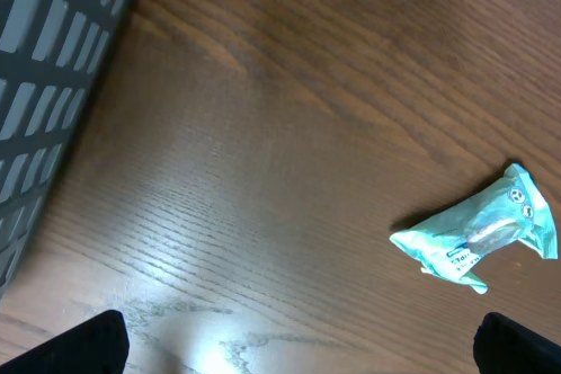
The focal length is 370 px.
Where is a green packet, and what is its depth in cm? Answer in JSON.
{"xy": [502, 215], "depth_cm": 28.1}
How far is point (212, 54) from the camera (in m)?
0.268
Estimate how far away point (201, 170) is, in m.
0.284
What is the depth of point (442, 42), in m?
0.287
